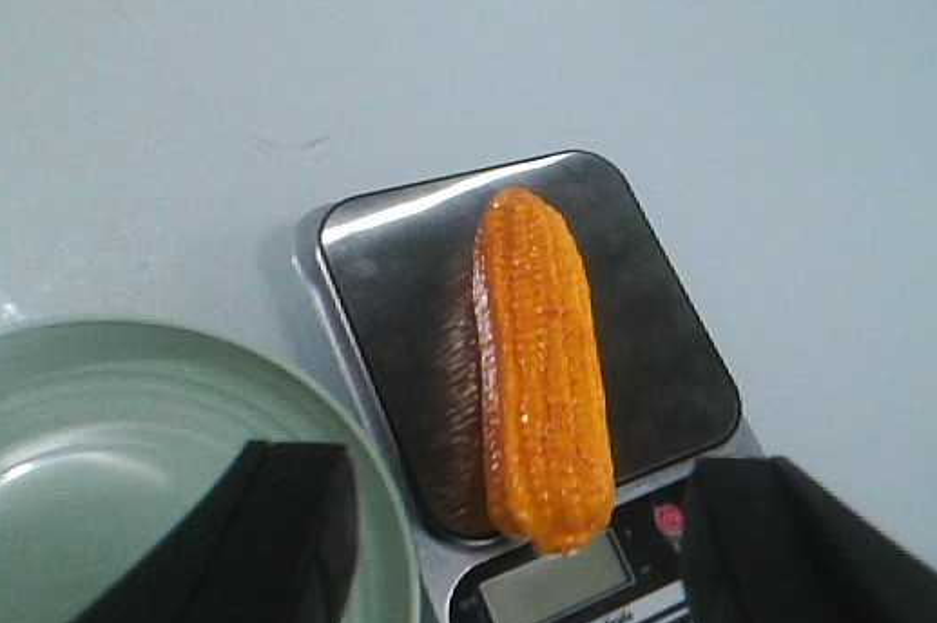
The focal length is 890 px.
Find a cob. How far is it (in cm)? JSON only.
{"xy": [542, 392], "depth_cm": 28.8}
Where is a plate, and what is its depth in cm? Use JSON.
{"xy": [95, 428], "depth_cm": 30.7}
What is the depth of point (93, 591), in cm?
28.7
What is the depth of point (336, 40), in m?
0.423
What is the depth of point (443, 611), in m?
0.298
